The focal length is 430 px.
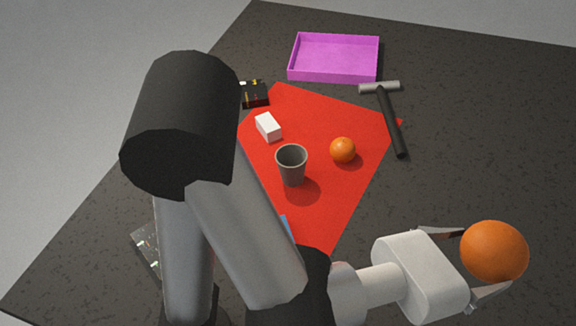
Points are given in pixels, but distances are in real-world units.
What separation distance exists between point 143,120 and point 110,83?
2200 millimetres

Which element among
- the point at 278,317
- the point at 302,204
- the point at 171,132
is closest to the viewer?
the point at 171,132

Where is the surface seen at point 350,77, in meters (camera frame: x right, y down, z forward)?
(0.178, -0.243, 1.229)

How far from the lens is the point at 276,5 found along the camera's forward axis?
5.132ft

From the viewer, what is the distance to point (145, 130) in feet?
1.054

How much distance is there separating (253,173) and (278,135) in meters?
0.717

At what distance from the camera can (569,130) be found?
1.086 metres

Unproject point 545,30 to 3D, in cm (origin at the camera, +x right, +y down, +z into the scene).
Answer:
(144.6, -74.7, 244.4)

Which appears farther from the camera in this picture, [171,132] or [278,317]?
[278,317]

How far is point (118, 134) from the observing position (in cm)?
206.4

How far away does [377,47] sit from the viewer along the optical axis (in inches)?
51.27

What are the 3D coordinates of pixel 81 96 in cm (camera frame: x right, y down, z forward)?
(-107.9, -34.6, 226.8)

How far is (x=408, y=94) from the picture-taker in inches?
47.50

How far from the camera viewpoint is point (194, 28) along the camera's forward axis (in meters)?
2.645

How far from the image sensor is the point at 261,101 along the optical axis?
3.898ft

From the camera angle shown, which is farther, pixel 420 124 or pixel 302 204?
pixel 420 124

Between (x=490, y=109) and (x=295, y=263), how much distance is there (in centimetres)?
93.8

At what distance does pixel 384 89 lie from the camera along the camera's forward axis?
1.196m

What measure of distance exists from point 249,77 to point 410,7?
1.773 metres

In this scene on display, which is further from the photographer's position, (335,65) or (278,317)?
(335,65)

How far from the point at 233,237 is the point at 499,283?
337mm

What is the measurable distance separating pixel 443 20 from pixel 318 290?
250.9 centimetres

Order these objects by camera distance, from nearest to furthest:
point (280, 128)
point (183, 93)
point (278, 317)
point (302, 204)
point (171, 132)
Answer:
point (171, 132), point (183, 93), point (278, 317), point (302, 204), point (280, 128)
